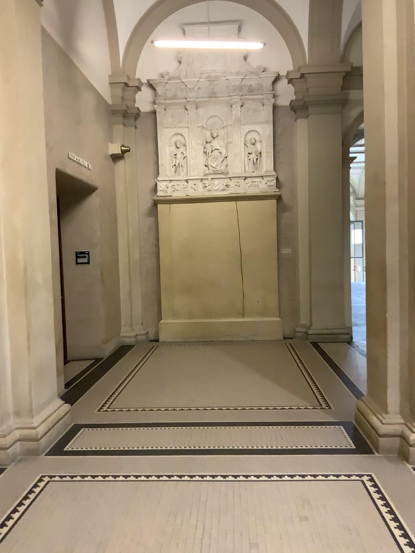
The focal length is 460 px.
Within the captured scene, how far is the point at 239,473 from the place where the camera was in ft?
11.0

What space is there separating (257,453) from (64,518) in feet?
5.04

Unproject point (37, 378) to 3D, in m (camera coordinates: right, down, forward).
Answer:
(-1.50, 0.95, 4.05)

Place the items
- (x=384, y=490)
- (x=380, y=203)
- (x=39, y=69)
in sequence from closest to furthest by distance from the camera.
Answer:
1. (x=384, y=490)
2. (x=380, y=203)
3. (x=39, y=69)

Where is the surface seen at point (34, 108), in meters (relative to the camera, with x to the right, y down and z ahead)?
(-1.51, -1.42, 4.03)

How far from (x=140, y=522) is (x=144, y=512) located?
0.38 feet

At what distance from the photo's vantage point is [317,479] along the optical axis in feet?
10.6

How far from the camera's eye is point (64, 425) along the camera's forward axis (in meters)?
4.25

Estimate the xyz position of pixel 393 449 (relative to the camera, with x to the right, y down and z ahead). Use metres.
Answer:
(1.45, 1.39, 3.56)

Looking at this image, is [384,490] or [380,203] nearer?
[384,490]

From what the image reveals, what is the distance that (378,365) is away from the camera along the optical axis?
12.4ft

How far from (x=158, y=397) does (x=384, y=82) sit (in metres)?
3.71

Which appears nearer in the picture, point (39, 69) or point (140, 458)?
point (140, 458)

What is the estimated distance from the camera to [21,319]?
3.86 meters

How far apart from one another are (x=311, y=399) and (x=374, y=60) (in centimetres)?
324

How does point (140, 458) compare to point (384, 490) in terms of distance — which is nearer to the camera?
point (384, 490)

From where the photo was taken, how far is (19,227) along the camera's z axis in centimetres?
382

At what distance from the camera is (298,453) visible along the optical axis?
365cm

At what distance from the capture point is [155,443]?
394 centimetres

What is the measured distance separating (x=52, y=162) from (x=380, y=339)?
331cm

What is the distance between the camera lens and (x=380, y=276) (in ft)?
12.3

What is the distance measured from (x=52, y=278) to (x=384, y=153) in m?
3.07

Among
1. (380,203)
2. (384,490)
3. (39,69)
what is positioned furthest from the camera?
(39,69)
